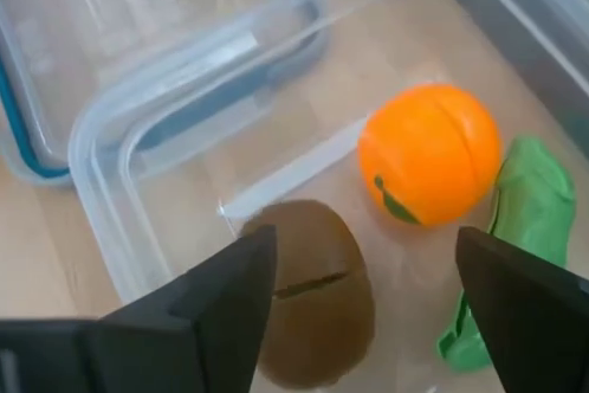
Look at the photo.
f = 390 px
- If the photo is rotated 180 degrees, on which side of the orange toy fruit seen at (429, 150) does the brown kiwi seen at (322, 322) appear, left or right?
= right
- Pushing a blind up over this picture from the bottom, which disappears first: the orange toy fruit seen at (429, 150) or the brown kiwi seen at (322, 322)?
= the brown kiwi
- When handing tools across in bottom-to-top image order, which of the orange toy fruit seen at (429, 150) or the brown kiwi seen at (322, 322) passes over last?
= the orange toy fruit
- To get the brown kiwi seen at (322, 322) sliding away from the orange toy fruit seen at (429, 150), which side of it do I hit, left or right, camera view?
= right
